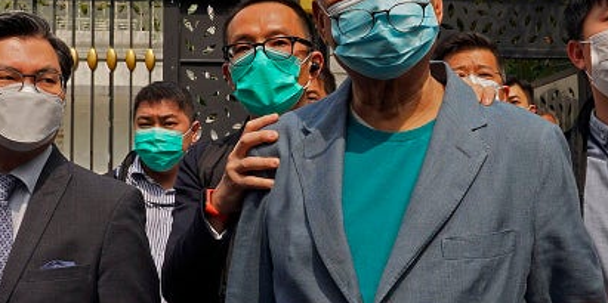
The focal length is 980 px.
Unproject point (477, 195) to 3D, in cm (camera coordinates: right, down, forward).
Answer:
(34, 9, 190)

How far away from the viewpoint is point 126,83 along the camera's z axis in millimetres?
9185

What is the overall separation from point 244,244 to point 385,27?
0.54 metres

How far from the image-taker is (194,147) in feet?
10.3

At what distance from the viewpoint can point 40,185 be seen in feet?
9.99

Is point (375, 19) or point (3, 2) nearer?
point (375, 19)

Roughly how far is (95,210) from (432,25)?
132 centimetres

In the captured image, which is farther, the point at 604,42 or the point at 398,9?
the point at 604,42

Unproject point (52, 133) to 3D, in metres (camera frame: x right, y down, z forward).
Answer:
(-0.80, -0.06, 3.17)

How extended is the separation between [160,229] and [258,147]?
2.79 m

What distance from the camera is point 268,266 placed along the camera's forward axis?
2.03 meters

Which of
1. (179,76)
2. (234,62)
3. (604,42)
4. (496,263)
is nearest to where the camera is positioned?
(496,263)

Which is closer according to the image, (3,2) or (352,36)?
(352,36)

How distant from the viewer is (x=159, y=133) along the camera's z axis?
522 cm

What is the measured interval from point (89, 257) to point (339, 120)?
1.12 meters

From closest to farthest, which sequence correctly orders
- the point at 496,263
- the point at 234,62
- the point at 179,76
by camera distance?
the point at 496,263 → the point at 234,62 → the point at 179,76

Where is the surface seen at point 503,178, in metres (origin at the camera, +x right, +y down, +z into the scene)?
(0.39, 0.05, 1.91)

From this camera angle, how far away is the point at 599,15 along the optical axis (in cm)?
269

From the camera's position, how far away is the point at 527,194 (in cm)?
191

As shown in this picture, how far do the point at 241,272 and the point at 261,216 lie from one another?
12 centimetres

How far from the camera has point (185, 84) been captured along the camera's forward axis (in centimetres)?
632

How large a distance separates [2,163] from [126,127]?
5437mm

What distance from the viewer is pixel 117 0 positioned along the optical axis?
641 centimetres
